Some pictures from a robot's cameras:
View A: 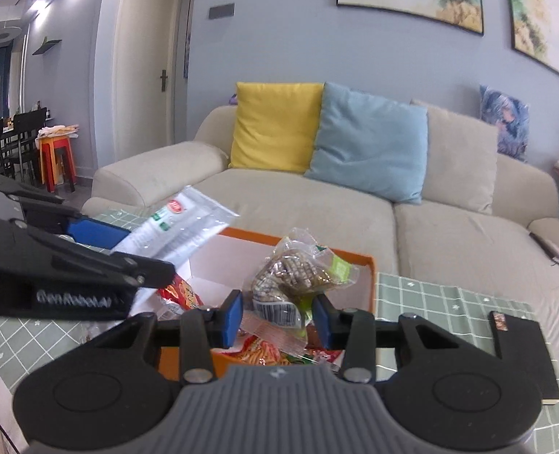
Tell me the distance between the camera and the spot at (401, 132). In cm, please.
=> 88.1 centimetres
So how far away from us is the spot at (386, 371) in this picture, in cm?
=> 29.5 centimetres
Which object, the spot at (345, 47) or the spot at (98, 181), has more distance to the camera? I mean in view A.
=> the spot at (345, 47)
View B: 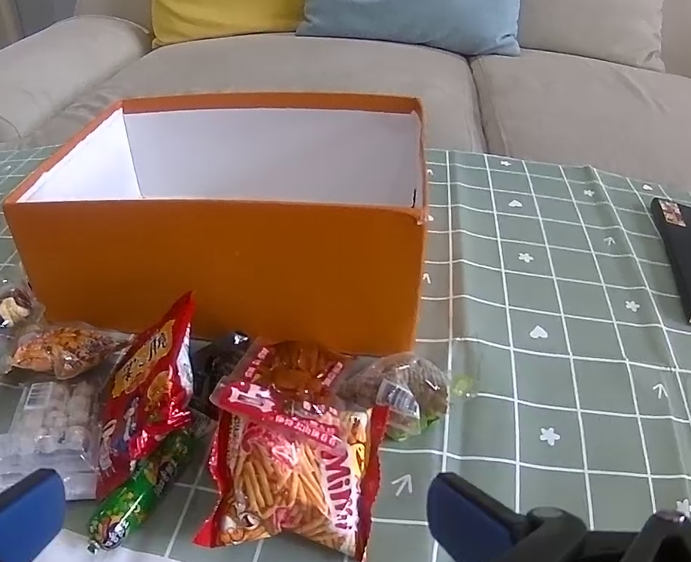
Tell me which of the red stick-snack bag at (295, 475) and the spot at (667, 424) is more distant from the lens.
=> the spot at (667, 424)
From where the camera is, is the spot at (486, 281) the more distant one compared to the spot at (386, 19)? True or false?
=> false
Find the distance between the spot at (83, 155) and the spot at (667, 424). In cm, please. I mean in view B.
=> 51.7 centimetres
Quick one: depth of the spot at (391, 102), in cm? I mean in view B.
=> 49.2 centimetres
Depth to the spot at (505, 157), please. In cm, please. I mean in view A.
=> 91.9 centimetres
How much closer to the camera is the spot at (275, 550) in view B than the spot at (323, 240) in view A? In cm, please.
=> 35.2 centimetres
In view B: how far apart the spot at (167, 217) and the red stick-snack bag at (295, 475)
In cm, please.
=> 17.8 centimetres
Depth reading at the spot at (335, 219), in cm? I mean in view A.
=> 71.9 centimetres
